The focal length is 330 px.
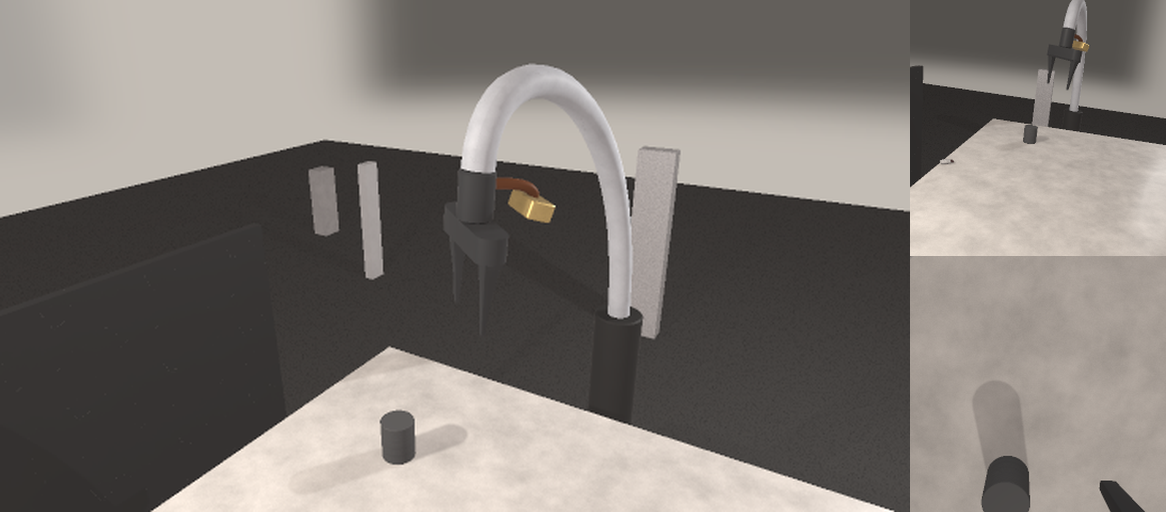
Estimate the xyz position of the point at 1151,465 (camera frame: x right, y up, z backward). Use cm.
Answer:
(11.8, -8.6, -35.7)

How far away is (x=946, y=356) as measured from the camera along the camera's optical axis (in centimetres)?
31.9

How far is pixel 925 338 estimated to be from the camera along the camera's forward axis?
0.314m

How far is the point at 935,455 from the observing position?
13.51 inches

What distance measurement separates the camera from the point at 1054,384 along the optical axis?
1.086ft

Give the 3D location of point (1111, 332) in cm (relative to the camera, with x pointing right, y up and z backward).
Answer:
(6.7, 4.7, -32.2)

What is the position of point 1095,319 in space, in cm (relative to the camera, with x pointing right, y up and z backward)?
(5.2, 5.8, -31.9)

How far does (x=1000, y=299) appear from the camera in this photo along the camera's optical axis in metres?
0.310

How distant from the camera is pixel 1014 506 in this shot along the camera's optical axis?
30.0cm

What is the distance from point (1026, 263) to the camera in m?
0.304

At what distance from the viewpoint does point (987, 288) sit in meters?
0.307

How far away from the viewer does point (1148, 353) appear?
0.328 m
